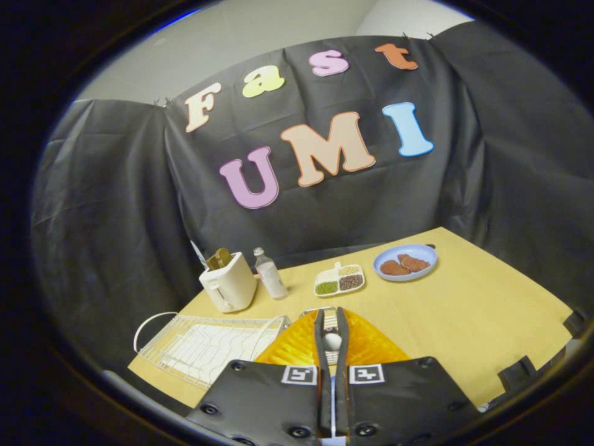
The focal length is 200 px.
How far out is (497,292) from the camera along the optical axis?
9.95 inches

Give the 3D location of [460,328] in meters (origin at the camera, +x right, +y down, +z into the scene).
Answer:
(0.302, 0.235, 0.239)

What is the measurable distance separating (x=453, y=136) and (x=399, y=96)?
0.333 m

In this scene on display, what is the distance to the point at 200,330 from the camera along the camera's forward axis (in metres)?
0.524

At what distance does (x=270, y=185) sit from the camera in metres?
0.931

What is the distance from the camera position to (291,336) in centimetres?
10.1

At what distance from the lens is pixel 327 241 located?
0.926m

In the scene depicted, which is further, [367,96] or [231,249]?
[231,249]

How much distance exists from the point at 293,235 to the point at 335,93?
0.813 m

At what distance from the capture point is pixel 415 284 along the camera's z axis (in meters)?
0.437

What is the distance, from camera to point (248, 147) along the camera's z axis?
916 mm

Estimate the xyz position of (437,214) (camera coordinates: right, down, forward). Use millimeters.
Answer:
(598, -52, 724)

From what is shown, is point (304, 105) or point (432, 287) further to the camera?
point (304, 105)

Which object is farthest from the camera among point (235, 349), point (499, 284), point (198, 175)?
point (198, 175)

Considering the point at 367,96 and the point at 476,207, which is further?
the point at 367,96

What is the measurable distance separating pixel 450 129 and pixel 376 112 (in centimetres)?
34.9

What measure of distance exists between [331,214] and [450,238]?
513 mm

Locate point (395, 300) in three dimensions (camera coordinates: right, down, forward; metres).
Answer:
(0.231, 0.217, 0.415)

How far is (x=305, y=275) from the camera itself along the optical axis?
70.8cm

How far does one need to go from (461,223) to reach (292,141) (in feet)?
2.914

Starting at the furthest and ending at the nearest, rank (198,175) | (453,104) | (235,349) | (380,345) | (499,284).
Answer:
(198,175)
(453,104)
(235,349)
(499,284)
(380,345)

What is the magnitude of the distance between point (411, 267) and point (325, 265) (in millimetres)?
323

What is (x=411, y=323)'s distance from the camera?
1.058 feet
